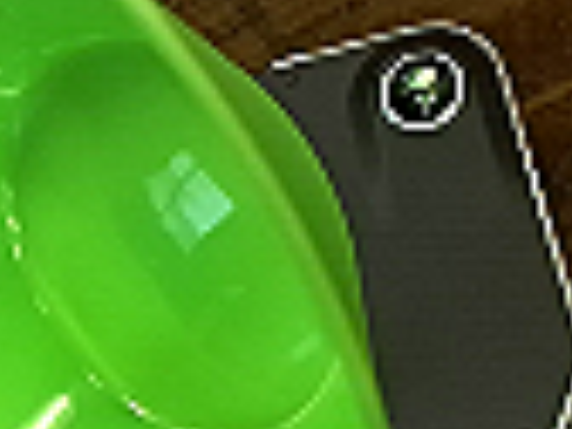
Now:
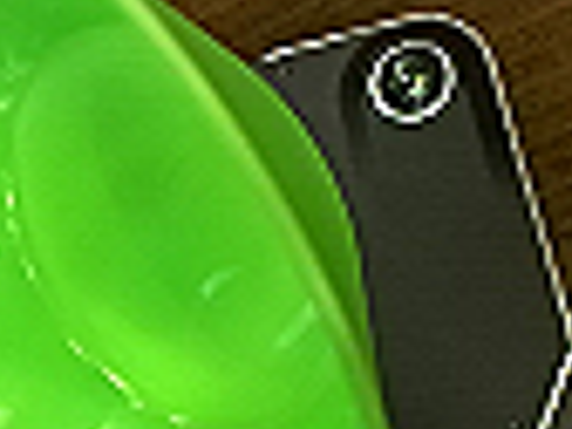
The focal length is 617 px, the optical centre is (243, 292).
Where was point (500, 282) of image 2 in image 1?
[511, 290]
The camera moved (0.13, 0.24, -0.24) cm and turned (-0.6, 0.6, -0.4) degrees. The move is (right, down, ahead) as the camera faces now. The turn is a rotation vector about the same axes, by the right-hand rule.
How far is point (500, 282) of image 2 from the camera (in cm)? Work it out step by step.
Same point in image 1: (511, 290)
Lens distortion: small
With the camera's turn undone = (511, 290) rotated by (0.6, -0.6, 0.4) degrees = (503, 285)
Disparity in x = 503 - 500 = 3 px, too small to triangulate
Depth by eye ≈ 42.0 cm
